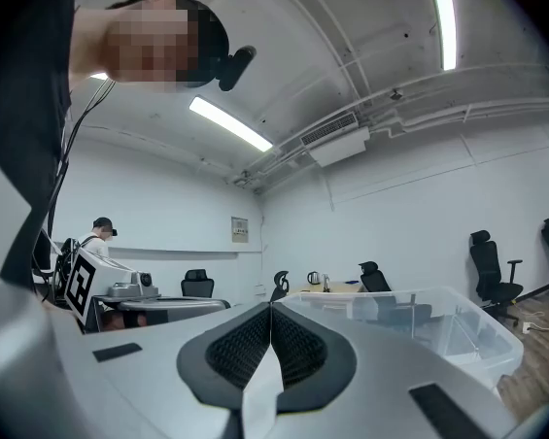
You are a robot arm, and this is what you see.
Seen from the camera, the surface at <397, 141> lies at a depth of 1.9 meters.
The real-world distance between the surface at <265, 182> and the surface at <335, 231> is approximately 2.0 meters.
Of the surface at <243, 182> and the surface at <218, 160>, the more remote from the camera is the surface at <243, 182>.
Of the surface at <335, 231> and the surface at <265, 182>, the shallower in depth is the surface at <335, 231>.
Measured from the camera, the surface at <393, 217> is 1.9 meters away.
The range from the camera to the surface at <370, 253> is 2.0 meters.
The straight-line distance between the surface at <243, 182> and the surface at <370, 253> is 2.8 meters.
